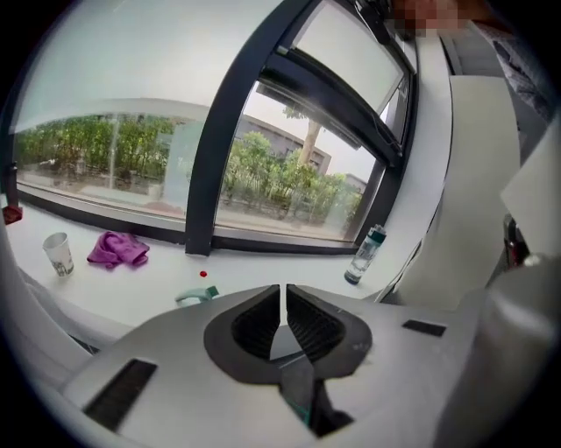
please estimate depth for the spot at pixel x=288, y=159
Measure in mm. The spot at pixel x=288, y=159 sits about 504 millimeters away.
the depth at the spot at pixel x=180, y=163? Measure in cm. Estimated at 35.0 centimeters.
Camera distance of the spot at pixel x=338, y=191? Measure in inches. Roughly 26.3 inches.
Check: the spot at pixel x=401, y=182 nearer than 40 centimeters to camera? no
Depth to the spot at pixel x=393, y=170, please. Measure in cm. Estimated at 64.8 centimeters.
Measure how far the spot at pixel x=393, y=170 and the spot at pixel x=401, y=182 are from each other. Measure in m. Somewhere around 0.092 meters.
